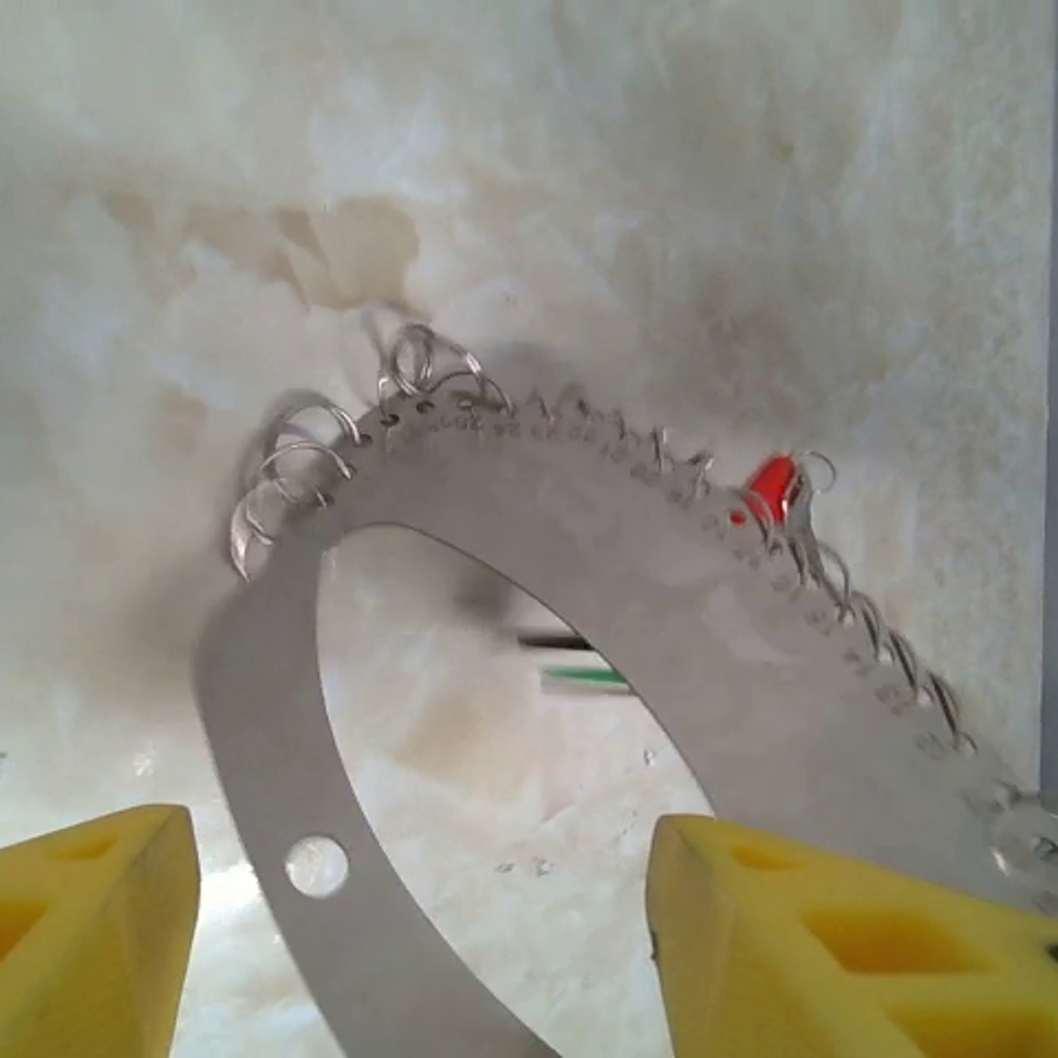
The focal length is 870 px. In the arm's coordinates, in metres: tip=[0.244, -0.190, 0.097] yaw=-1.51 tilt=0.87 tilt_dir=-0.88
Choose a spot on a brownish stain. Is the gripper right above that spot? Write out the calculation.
Brownish stain: at (355, 232)
Going straight down, the gripper lands at: (96, 726)
Gap right in the picture ≈ 0.056 m
Gap up in the picture ≈ 0.103 m
Picture right, in the arm's axes = (cos(yaw), sin(yaw)) = (cos(-1.51), sin(-1.51)) = (0.061, -0.998)
Picture up, in the arm's axes = (-sin(yaw), cos(yaw)) = (0.998, 0.061)
Move = gap right × picture right + gap up × picture up = 0.056 × (0.061, -0.998) + 0.103 × (0.998, 0.061) = (0.106, -0.050) m
New position = tip + move = (0.244, -0.190) + (0.106, -0.050) = (0.350, -0.240) m
Length of the move = √(0.106² + (-0.050)²) = 0.117 m
Lined up (within 0.02 m)? 0.117 ≥ 0.02, so no
